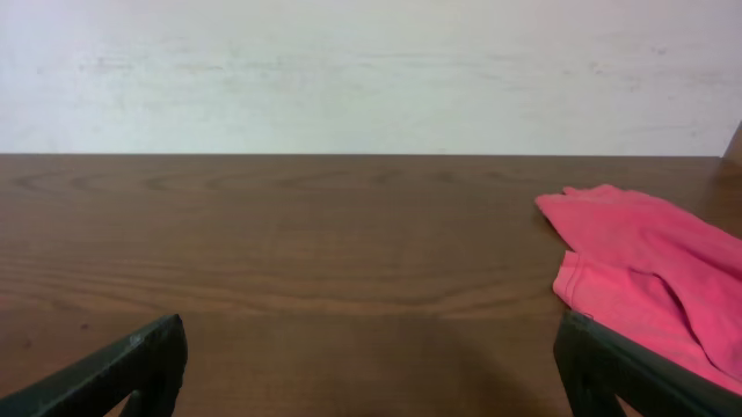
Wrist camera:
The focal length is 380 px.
[request] How far off is the cloth near (650,276) from whoever took this picture?
A: 56.5 centimetres
B: 33.6 centimetres
C: 95.1 centimetres
[reply] B: 33.6 centimetres
[request] Would the gripper have to move left or right to meet the cloth near (650,276)?
A: right
B: left
[reply] A: right
